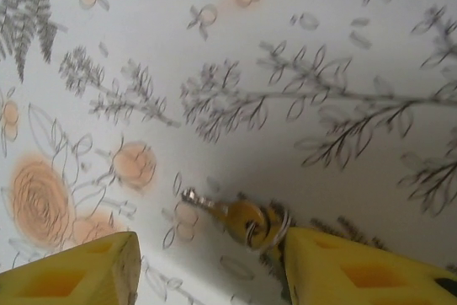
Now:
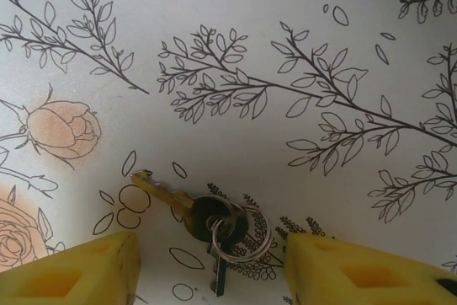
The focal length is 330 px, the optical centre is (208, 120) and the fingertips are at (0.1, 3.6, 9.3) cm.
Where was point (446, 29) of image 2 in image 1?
out of view
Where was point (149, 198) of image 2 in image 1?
[196, 211]
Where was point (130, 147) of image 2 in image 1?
[175, 170]
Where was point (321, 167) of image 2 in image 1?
[336, 161]
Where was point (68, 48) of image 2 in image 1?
[128, 106]
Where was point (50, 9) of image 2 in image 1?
[115, 83]
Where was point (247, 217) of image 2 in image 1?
[277, 220]
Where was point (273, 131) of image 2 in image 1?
[280, 136]
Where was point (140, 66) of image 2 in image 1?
[171, 106]
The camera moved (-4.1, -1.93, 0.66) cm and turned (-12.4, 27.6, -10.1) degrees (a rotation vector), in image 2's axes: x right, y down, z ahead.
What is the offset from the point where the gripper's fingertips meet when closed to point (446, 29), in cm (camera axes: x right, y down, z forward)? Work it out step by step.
Same point in image 1: out of view, so can't triangulate
Depth ≈ 7.9 cm
Right of the camera = (x − centre x) × depth ÷ focal length = (446 − 208) × 7.9 ÷ 330 = 5.7 cm
Down from the camera = (y − centre y) × depth ÷ focal length = (29 − 120) × 7.9 ÷ 330 = -2.2 cm
Offset = (right, down, depth) − fingertips = (5.7, -2.2, 7.9) − (0.1, 3.6, 9.3) = (5.6, -5.8, -1.4) cm
Is that point where the fingertips would close? no
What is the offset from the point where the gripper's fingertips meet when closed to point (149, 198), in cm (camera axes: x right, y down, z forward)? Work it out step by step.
Same point in image 1: (196, 211)
Lens distortion: small
With the camera's turn undone = (196, 211) rotated by (12.4, -27.6, 10.1) degrees = (12, 125)
Disparity in x = 12 − 149 = -137 px
Pixels from centre = 12 − 208 = -196 px
Depth = (focal length × move right − pixels from centre × move ahead) ÷ disparity = (330 × (-4.1) − (-196) × 0.66) ÷ (-137) = (-1353 − (-129.36)) ÷ (-137) = -1223.64 ÷ (-137) = 8.9 cm
Right of the camera = (x − centre x) × depth ÷ focal length = (149 − 208) × 8.9 ÷ 330 = -1.6 cm
Down from the camera = (y − centre y) × depth ÷ focal length = (198 − 120) × 8.9 ÷ 330 = 2.1 cm
Offset = (right, down, depth) − fingertips = (-1.6, 2.1, 8.9) − (0.1, 3.6, 9.3) = (-1.7, -1.5, -0.4) cm
Is that point where the fingertips would close? maybe
